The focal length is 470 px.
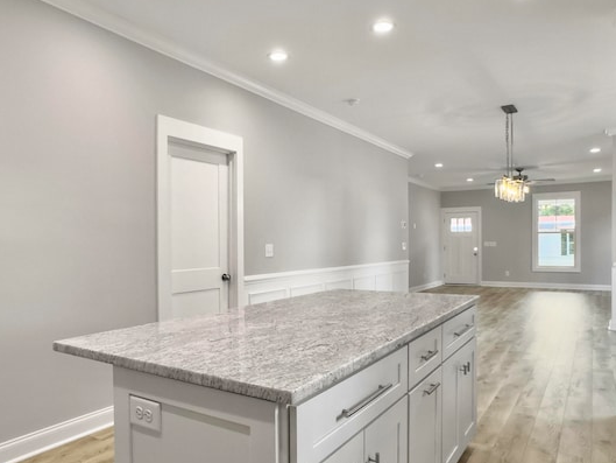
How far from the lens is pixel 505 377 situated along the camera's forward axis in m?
4.09

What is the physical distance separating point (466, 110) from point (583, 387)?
2.90 metres

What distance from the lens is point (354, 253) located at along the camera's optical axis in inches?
229

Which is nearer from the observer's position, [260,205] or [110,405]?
[110,405]

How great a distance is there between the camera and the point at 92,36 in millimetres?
2859

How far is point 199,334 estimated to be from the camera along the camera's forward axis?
161cm

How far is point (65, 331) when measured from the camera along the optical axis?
2.65 meters

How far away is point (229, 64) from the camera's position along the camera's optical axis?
12.3 ft

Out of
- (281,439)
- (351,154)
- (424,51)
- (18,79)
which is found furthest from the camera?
(351,154)

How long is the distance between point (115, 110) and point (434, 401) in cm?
252

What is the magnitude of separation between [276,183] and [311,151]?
0.77 m

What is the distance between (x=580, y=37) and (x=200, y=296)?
3.30 metres

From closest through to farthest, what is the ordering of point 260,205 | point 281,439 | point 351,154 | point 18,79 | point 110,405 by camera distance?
1. point 281,439
2. point 18,79
3. point 110,405
4. point 260,205
5. point 351,154

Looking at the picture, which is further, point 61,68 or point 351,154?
point 351,154

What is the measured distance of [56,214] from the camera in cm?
262

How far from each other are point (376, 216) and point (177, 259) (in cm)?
354

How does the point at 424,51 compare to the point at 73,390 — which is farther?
the point at 424,51

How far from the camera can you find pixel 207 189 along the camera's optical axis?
3734 mm

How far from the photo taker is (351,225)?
5757 millimetres

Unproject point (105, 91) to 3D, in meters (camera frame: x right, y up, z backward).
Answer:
(-1.28, 0.88, -2.92)

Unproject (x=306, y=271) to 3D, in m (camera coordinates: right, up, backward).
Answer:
(-0.02, -0.41, -4.81)

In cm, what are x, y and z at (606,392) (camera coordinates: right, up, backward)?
(229, -124, -368)

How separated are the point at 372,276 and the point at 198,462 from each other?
16.8 feet
